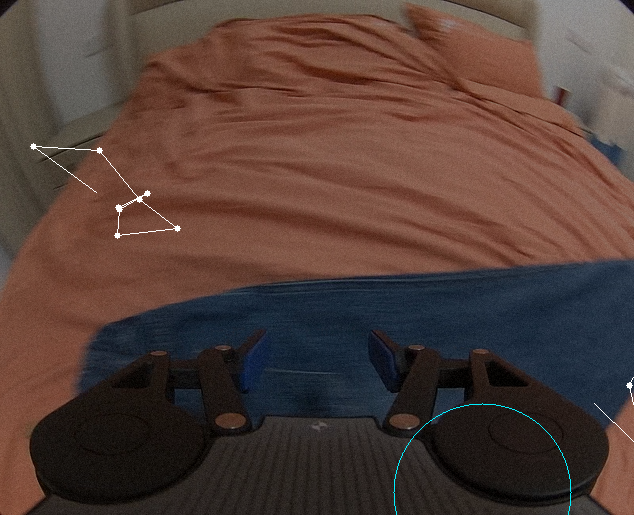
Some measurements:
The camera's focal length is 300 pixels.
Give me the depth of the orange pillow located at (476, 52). 30.1 inches
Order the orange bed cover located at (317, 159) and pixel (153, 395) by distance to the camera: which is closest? Pixel (153, 395)
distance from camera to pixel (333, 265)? 12.5 inches
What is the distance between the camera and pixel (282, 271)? 12.3 inches
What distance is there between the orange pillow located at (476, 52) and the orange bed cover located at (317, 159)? 36.0 inches
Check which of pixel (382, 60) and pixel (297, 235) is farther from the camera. Pixel (382, 60)
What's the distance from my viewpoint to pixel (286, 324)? 9.5 inches
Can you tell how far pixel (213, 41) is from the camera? 26.2 inches
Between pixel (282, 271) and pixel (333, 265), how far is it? 2.2 inches
